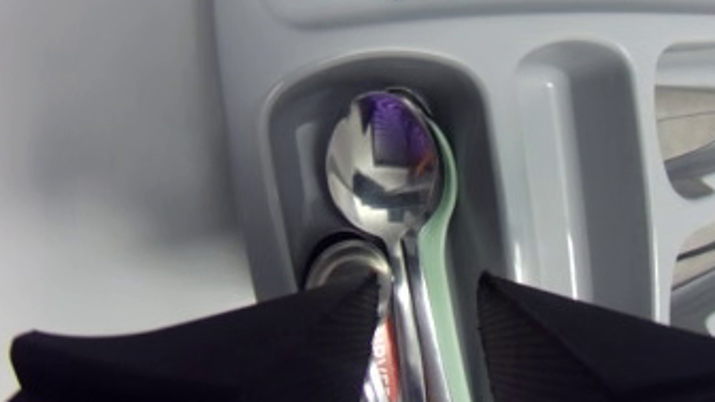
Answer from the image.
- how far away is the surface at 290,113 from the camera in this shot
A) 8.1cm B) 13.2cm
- B
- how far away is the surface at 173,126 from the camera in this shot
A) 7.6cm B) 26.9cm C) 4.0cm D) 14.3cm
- D
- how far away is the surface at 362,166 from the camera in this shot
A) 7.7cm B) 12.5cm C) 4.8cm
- B
